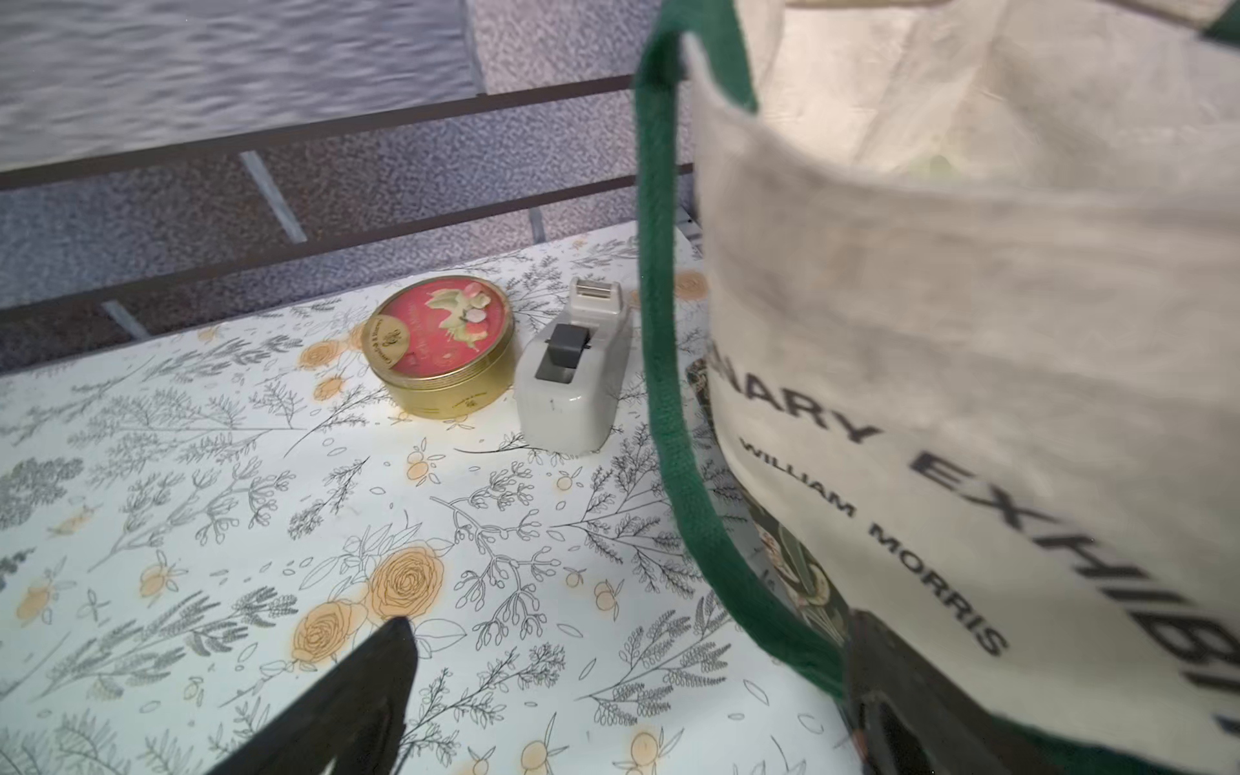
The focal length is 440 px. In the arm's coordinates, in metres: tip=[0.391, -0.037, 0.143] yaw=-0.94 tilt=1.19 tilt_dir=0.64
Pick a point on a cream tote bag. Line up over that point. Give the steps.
Cream tote bag: pixel (988, 316)
Where the gripper would land: (638, 725)
Gap right in the image ≈ 0.055 m
Gap up in the image ≈ 0.024 m
Image right, in the arm's axes = (cos(yaw), sin(yaw)) = (cos(-0.94), sin(-0.94)) = (0.590, -0.808)
Image up, in the arm's axes = (-sin(yaw), cos(yaw)) = (0.808, 0.590)
Move = gap right * image right + gap up * image up = 0.055 * (0.590, -0.808) + 0.024 * (0.808, 0.590) = (0.052, -0.030) m
Goal = tip + move = (0.391, -0.037) + (0.052, -0.030) = (0.443, -0.067) m
Length of the move = sqrt(0.052^2 + (-0.030)^2) = 0.060 m
Lined up before the move (within 0.02 m)? 0.060 >= 0.02, so no
